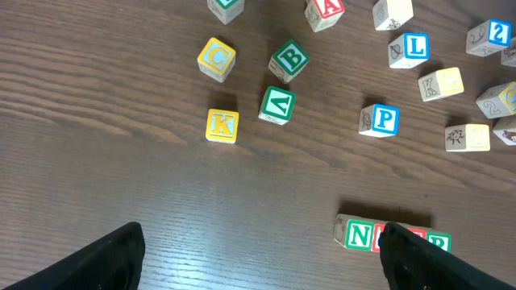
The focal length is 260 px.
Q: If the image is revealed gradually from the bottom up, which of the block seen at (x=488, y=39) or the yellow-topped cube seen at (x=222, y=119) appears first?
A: The yellow-topped cube
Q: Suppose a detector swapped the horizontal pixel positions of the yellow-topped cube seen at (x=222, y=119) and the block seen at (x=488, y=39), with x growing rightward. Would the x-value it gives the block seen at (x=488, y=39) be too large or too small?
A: Too small
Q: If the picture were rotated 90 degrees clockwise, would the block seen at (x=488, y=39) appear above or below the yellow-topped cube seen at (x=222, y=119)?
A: Below
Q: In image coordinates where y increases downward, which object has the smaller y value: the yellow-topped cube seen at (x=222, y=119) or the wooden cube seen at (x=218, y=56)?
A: The wooden cube
